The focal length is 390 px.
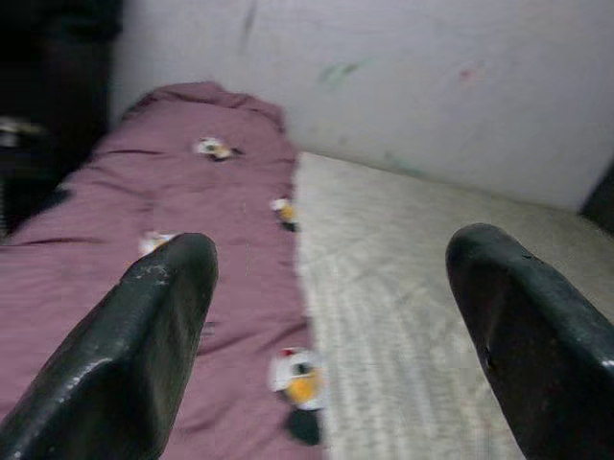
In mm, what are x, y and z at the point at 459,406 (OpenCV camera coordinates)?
(221, 263, 578)

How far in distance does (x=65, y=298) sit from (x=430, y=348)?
570mm

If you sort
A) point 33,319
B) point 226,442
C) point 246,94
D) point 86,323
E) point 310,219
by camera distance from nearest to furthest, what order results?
point 86,323, point 226,442, point 33,319, point 310,219, point 246,94

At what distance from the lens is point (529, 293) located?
0.069 meters

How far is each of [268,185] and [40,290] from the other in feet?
1.774

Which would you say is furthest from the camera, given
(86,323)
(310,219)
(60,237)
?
(310,219)

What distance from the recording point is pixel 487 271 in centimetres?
8.3

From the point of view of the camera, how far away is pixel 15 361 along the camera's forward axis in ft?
1.439

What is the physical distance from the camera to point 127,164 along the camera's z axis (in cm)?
88.3

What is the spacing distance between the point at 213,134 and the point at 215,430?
83.6 centimetres

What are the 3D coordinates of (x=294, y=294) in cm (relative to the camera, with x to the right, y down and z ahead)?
(-2.6, 10.9, 65.7)

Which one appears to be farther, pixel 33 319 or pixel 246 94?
pixel 246 94

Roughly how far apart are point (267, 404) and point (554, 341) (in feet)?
1.524

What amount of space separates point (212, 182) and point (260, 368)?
1.714 ft

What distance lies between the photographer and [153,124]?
1.029 metres

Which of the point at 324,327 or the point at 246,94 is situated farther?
the point at 246,94

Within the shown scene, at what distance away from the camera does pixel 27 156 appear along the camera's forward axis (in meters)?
0.962

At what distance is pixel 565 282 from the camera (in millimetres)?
70

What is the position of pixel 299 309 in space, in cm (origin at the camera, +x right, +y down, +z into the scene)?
(-1.5, 12.7, 62.8)

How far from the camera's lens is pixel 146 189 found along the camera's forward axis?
826 mm

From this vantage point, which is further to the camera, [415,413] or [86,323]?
[415,413]

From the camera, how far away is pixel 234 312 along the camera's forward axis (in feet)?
1.928

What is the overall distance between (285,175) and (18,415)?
1024 mm
